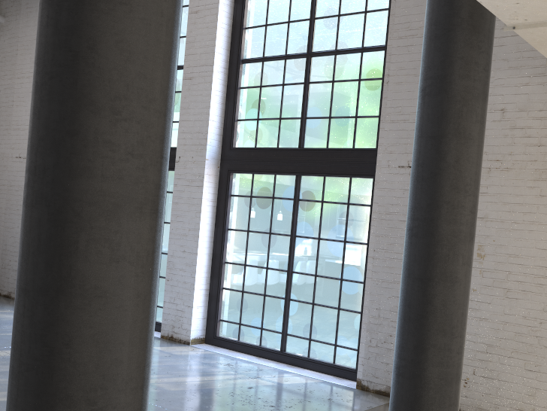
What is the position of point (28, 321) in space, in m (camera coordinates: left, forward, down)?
(0.88, 2.44, 0.42)

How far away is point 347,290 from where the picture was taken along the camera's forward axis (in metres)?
7.29

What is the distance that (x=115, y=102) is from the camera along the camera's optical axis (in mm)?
2433

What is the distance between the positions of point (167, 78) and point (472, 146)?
2.90 m

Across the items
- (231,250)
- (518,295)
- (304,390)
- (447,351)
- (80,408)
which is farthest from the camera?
(231,250)

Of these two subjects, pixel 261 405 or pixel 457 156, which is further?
pixel 261 405

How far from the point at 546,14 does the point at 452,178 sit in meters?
1.31

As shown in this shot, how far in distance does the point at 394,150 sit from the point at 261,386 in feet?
8.85

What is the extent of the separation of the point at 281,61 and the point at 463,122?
148 inches

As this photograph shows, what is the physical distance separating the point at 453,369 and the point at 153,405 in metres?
2.53

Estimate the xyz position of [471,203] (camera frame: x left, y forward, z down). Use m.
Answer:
(-1.46, 4.84, -0.01)

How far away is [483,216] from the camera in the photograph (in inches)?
237

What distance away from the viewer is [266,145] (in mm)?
8194

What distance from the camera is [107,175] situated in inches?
95.5

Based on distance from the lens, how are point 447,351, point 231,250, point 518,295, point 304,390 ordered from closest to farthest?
1. point 447,351
2. point 518,295
3. point 304,390
4. point 231,250

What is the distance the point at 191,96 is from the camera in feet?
28.3

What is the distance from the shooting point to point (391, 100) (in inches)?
266

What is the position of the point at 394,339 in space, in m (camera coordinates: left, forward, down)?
(-1.20, 6.51, 1.33)

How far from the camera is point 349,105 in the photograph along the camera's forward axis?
7.46 meters

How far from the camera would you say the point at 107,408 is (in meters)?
2.44

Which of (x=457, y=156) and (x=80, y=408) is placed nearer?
(x=80, y=408)

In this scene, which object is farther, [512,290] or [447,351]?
[512,290]

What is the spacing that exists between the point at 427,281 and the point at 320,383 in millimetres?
2505
